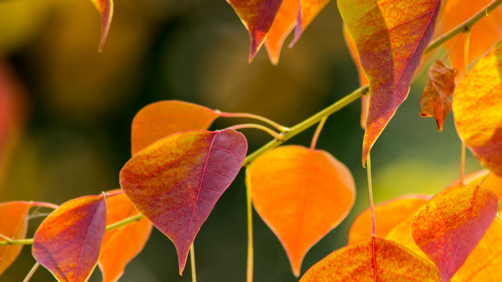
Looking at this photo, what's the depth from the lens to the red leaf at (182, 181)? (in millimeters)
About 293 millimeters

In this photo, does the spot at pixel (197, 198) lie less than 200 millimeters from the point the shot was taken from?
No

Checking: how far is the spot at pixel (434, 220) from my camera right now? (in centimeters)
About 30.7 centimeters

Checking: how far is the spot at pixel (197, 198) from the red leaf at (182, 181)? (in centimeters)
About 0.8 centimeters

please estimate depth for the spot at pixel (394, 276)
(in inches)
About 11.8 inches

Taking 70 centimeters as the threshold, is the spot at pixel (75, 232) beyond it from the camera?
No

